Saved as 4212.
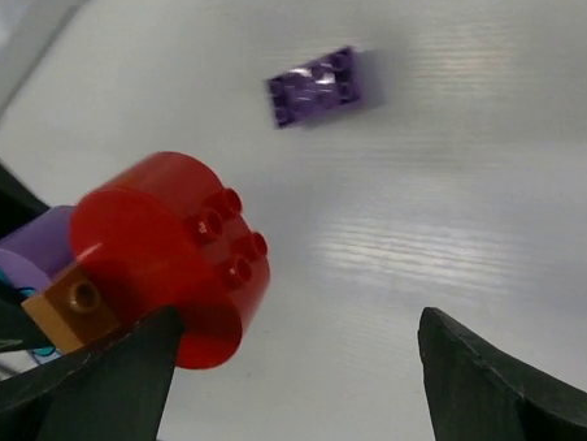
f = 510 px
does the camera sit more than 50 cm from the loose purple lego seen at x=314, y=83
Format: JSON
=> {"result": false}
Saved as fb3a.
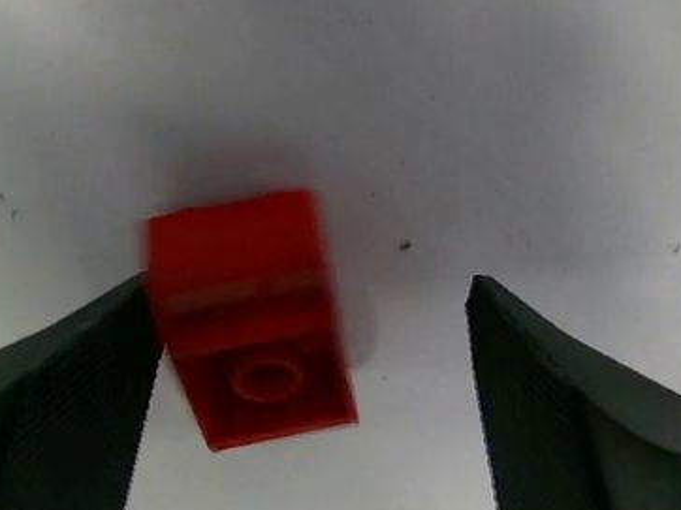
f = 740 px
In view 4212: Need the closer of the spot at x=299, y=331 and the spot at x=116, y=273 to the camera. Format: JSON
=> {"result": "spot at x=116, y=273"}
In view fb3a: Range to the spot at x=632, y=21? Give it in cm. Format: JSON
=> {"result_cm": 12.0}
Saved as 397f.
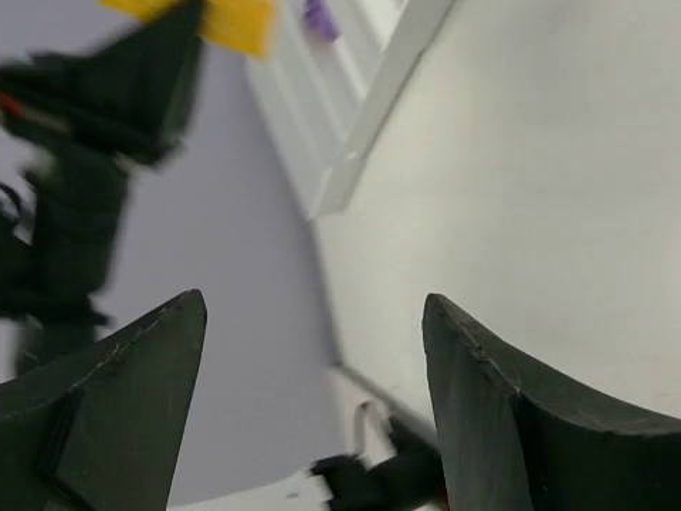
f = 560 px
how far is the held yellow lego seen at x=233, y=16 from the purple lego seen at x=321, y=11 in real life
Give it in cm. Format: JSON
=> {"result_cm": 31.3}
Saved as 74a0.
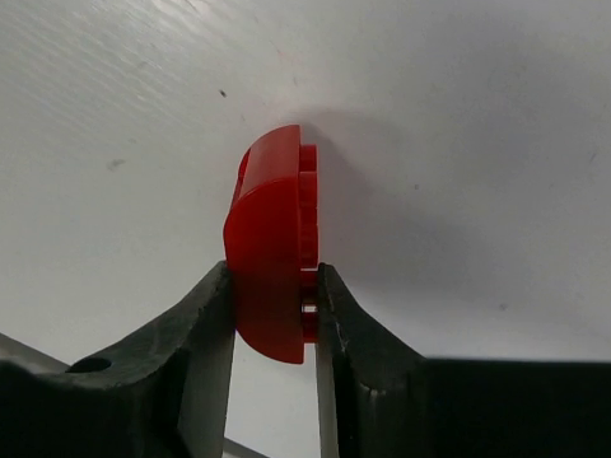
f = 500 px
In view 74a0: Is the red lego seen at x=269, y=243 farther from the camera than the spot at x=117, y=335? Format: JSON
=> {"result": false}
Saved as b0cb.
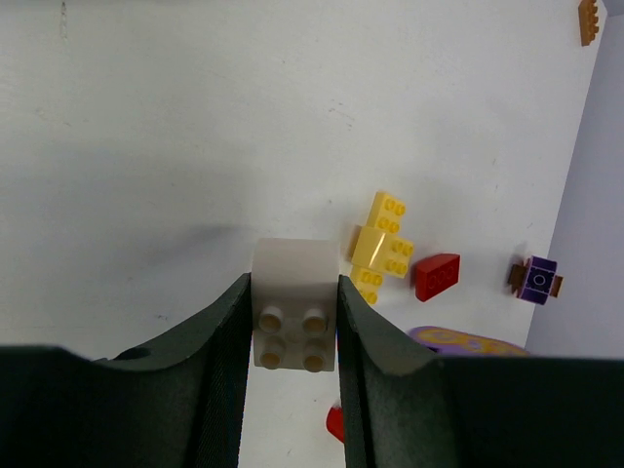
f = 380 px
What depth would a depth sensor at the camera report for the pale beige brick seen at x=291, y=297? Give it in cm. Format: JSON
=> {"result_cm": 13.2}
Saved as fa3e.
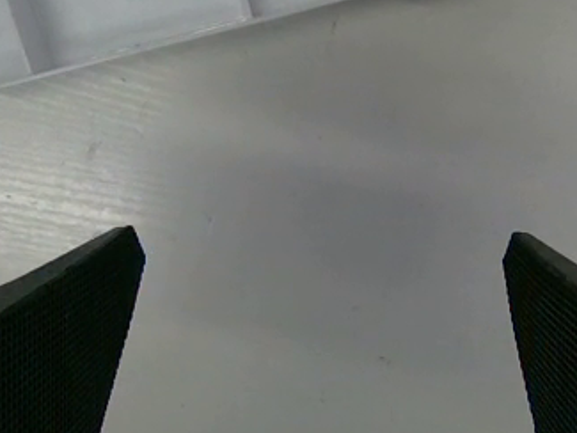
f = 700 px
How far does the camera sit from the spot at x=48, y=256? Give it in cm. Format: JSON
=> {"result_cm": 30.2}
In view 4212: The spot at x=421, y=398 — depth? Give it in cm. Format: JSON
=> {"result_cm": 32.0}
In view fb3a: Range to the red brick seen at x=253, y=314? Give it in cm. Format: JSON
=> {"result_cm": 12.7}
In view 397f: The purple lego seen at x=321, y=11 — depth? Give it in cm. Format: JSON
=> {"result_cm": 57.5}
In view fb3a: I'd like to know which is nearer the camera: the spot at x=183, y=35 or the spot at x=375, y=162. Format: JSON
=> {"result": "spot at x=183, y=35"}
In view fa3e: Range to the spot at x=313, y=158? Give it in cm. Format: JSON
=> {"result_cm": 29.9}
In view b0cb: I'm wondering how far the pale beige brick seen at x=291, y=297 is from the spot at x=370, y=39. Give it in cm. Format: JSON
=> {"result_cm": 22.5}
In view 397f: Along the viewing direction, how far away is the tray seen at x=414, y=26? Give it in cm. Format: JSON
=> {"result_cm": 42.5}
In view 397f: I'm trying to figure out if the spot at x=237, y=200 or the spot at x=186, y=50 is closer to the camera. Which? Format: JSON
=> {"result": "spot at x=186, y=50"}
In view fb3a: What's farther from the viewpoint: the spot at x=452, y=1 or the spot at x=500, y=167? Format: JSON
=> {"result": "spot at x=500, y=167"}
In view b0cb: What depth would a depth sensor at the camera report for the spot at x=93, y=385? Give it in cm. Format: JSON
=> {"result_cm": 4.4}
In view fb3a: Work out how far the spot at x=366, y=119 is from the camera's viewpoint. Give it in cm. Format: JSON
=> {"result_cm": 12.7}
